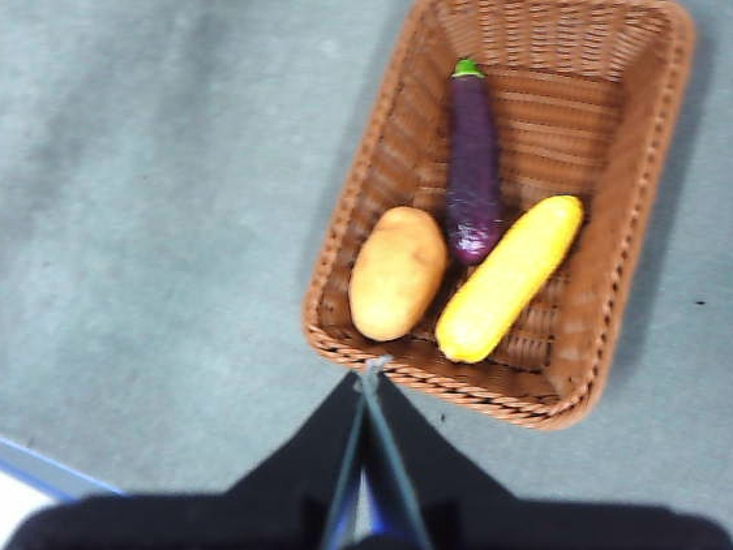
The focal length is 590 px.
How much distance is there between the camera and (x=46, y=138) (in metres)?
0.576

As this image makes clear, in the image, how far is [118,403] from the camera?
1.568 ft

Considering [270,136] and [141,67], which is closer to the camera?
[270,136]

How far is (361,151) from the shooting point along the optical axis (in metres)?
0.412

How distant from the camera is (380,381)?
121 mm

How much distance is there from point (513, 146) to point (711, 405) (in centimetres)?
22.0

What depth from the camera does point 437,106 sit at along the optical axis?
1.508 ft

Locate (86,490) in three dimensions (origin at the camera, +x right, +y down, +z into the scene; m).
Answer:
(-0.216, 0.167, 0.462)

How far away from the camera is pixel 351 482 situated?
9.6cm

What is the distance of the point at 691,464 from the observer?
36.5 centimetres

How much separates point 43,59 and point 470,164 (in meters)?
0.474

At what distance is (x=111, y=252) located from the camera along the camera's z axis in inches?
20.46

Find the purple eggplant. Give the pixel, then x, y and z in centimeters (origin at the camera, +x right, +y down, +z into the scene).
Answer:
(472, 168), at (7.3, -7.3, 40.1)

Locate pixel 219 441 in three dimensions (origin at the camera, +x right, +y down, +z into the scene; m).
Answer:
(-0.111, 0.126, 0.448)

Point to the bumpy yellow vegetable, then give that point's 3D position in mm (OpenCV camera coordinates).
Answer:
[509,279], at (91, 3, 372)

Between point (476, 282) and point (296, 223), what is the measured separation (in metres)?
0.171

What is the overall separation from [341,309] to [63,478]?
268 millimetres

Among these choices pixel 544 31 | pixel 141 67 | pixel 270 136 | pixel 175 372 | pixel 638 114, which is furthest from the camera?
pixel 141 67

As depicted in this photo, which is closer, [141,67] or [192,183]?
[192,183]
